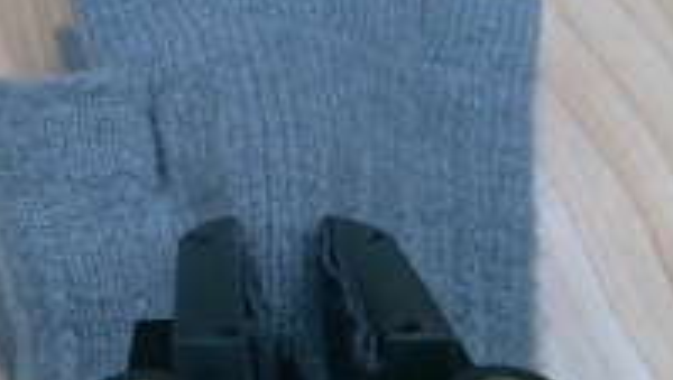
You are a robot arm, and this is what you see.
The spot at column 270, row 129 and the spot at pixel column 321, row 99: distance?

Around 1.2cm.

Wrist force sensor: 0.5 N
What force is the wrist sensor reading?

0.5 N

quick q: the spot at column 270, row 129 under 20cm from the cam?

yep

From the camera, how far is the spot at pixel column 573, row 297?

That's 16.2cm.

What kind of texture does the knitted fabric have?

It has a ribbed knit texture with fine raised lines.

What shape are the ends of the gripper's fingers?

They are angled, tapering to blunt tips.

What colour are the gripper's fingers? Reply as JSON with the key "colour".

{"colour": "black"}

